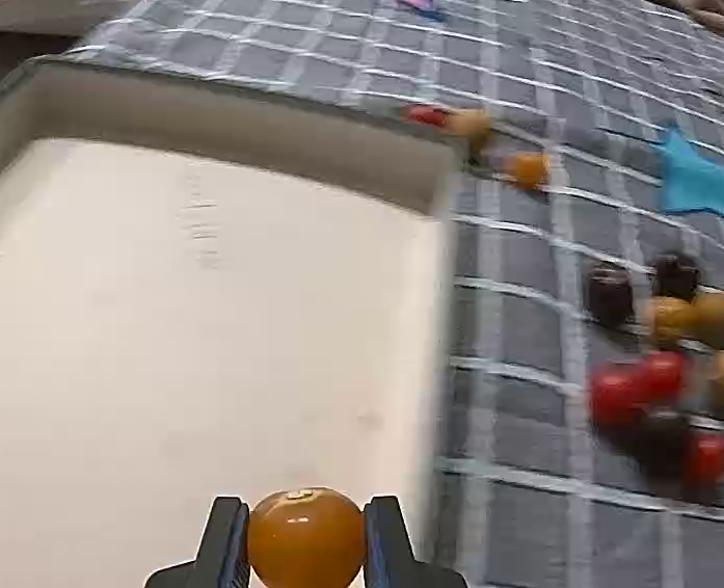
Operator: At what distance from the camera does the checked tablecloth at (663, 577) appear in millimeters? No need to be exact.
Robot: approximately 189 millimetres
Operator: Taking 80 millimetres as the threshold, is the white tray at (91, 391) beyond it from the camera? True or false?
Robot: true
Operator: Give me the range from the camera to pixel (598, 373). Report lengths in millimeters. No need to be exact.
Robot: approximately 230 millimetres
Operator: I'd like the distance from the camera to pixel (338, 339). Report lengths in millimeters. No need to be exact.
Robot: approximately 228 millimetres
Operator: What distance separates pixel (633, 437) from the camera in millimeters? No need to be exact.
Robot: approximately 225 millimetres
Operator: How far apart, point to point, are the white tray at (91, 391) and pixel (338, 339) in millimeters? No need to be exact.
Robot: approximately 88 millimetres
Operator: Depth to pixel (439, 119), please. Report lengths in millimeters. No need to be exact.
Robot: approximately 322 millimetres
